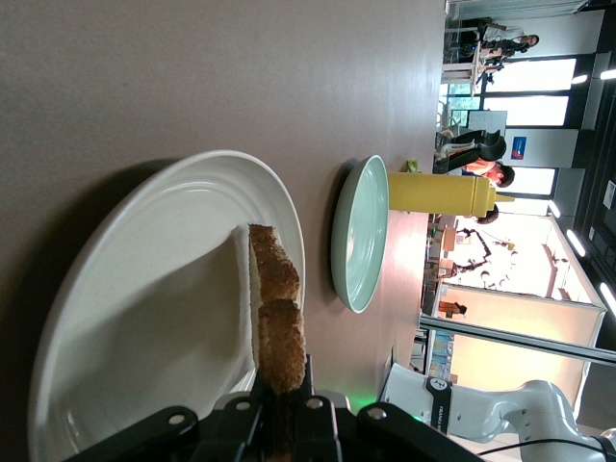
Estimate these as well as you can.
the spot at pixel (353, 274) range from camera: 51.2 cm.
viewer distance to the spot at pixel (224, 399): 13.2 cm.
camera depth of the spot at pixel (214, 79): 21.5 cm.
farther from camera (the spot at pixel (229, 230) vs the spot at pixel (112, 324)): The spot at pixel (229, 230).
